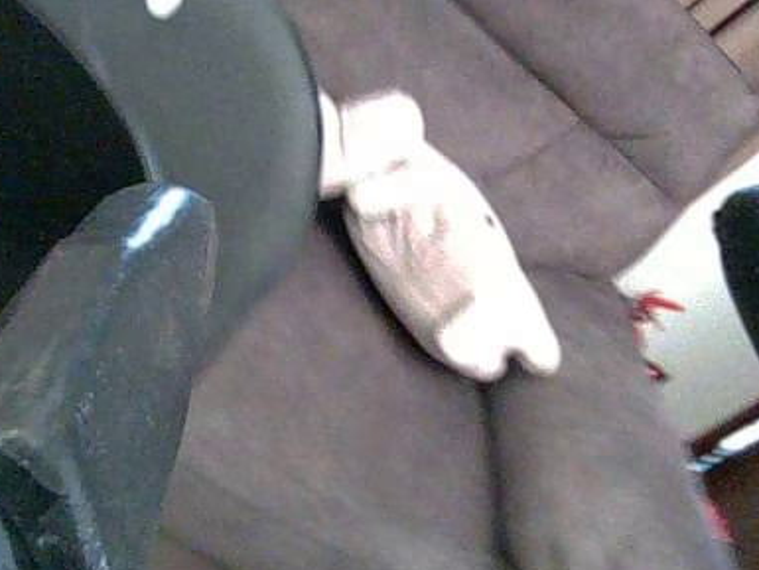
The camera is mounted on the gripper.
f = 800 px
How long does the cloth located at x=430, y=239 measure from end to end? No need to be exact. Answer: In real life, the cloth located at x=430, y=239 is about 365 millimeters long.
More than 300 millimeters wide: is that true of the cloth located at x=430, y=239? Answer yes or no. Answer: No
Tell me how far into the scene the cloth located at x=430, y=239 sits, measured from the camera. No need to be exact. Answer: The distance from the camera to the cloth located at x=430, y=239 is 863 millimeters.
